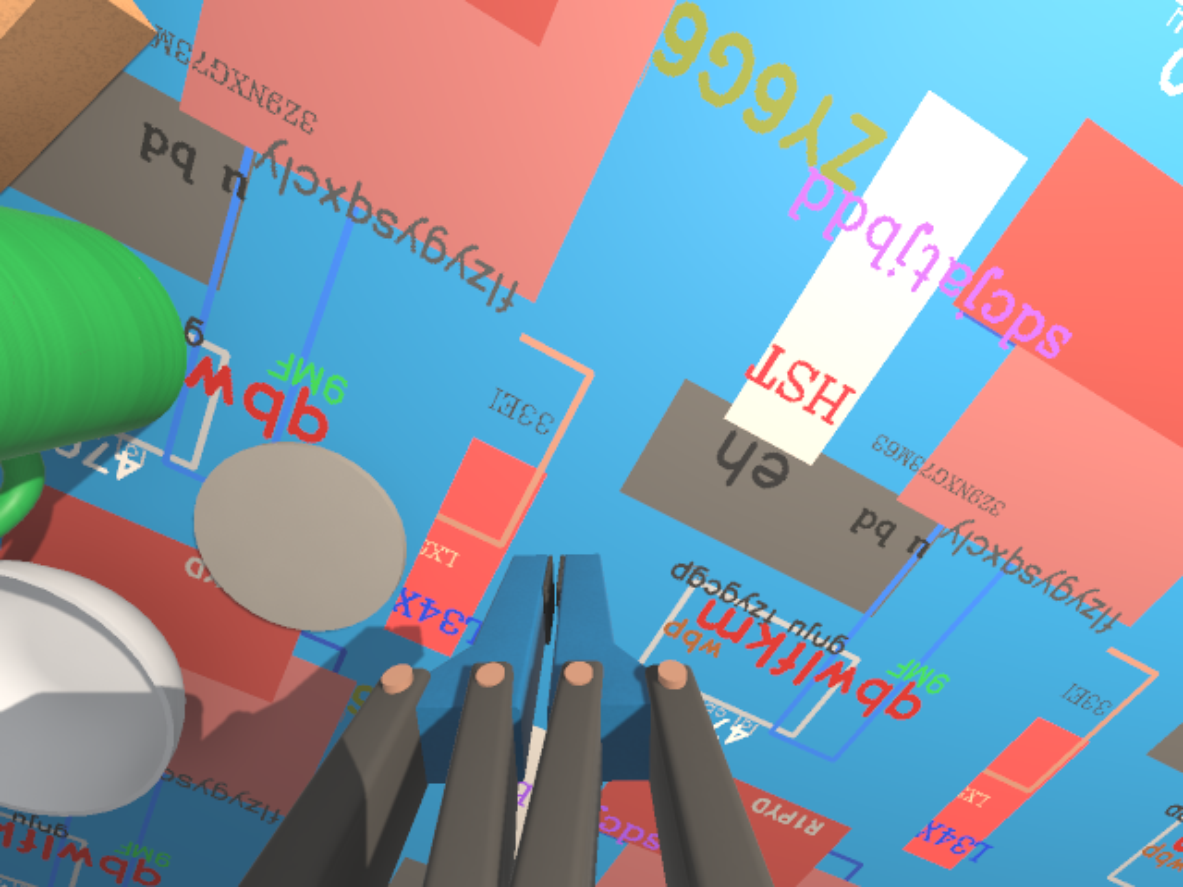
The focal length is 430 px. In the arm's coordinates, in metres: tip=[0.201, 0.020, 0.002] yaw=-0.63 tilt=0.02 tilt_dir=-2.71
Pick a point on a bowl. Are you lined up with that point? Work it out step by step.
Bowl: at (80, 695)
Where the gripper would land: (573, 476)
Gap right in the image ≈ -0.259 m
Gap up in the image ≈ -0.116 m
Image right, in the arm's axes = (cos(yaw), sin(yaw)) = (cos(-0.63), sin(-0.63)) = (0.808, -0.589)
Image up, in the arm's axes = (-sin(yaw), cos(yaw)) = (0.589, 0.808)
Move = gap right · image right + gap up · image up = -0.259 · (0.808, -0.589) + (-0.116) · (0.589, 0.808) = (-0.278, 0.059) m
Target = tip + move = (0.201, 0.020) + (-0.278, 0.059) = (-0.077, 0.079) m
Distance to move = √((-0.278)² + 0.059²) = 0.284 m
Lined up (within 0.02 m)? 0.284 ≥ 0.02, so no
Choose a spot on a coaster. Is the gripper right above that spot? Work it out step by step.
Coaster: at (300, 536)
Where the gripper would land: (573, 476)
Gap right in the image ≈ -0.126 m
Gap up in the image ≈ -0.026 m
Image right, in the arm's axes = (cos(yaw), sin(yaw)) = (cos(-0.63), sin(-0.63)) = (0.808, -0.589)
Image up, in the arm's axes = (-sin(yaw), cos(yaw)) = (0.589, 0.808)
Move = gap right · image right + gap up · image up = -0.126 · (0.808, -0.589) + (-0.026) · (0.589, 0.808) = (-0.117, 0.053) m
Target = tip + move = (0.201, 0.020) + (-0.117, 0.053) = (0.084, 0.073) m
Distance to move = √((-0.117)² + 0.053²) = 0.128 m
Lined up (within 0.02 m)? 0.128 ≥ 0.02, so no
